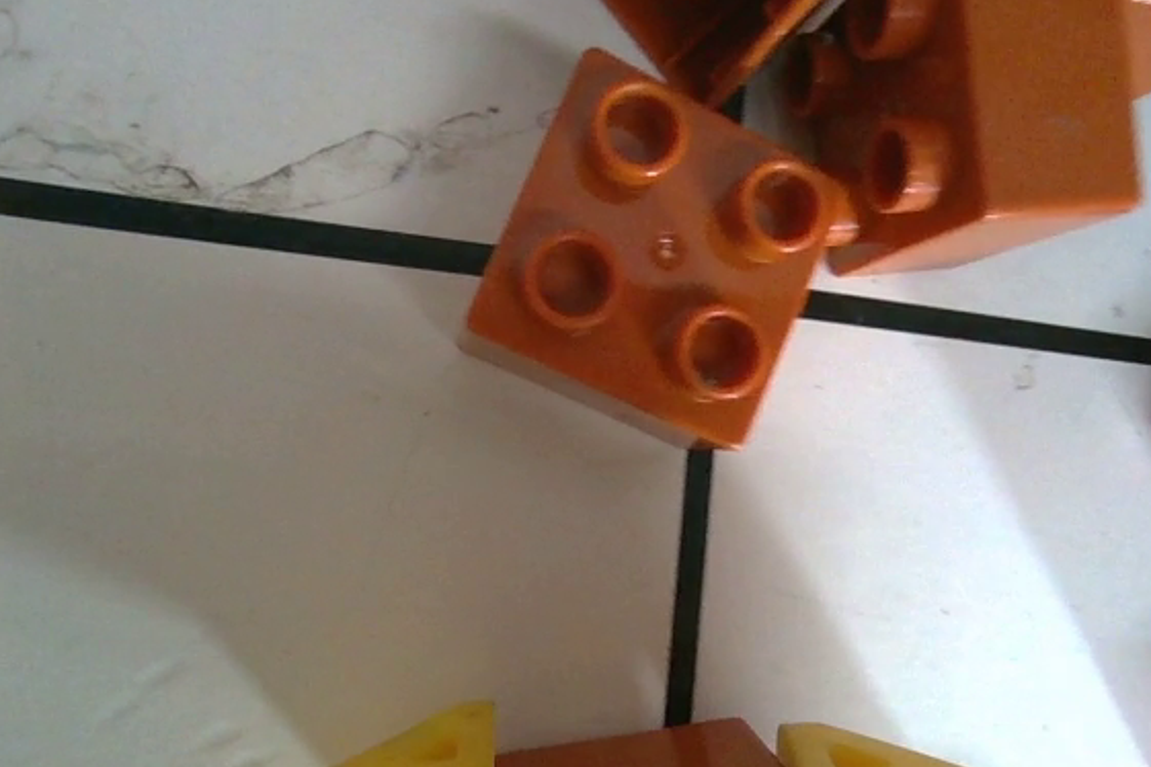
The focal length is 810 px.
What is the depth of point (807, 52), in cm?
9.4
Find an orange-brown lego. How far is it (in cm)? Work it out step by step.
Pixel: (645, 286)
Edge pixels: (521, 193), (792, 320)
Apparent size = √((792 − 521)² + (320 − 193)²) = 299 px
Real size ≈ 3.0 cm
Depth = focal length × real size / apparent size = 810 × 3.0 / 299 = 8.1 cm
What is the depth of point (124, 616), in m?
0.089
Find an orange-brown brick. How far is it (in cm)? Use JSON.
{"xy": [963, 91], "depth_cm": 7.8}
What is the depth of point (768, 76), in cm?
10.4
